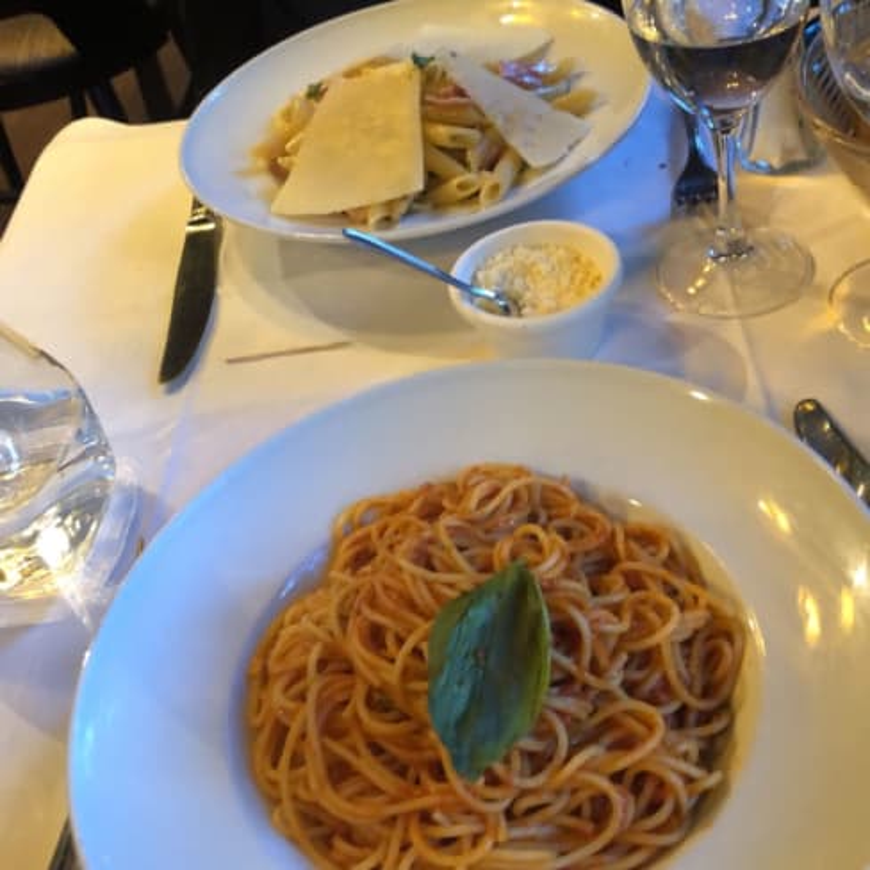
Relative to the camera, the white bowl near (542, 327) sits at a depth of 75.2 cm.
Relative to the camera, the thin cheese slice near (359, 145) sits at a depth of 89.6 cm.
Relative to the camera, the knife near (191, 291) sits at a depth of 88.5 cm.
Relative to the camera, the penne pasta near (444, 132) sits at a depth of 89.4 cm.
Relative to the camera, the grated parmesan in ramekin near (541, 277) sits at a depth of 78.3 cm.
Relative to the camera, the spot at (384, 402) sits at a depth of 73.7 cm.
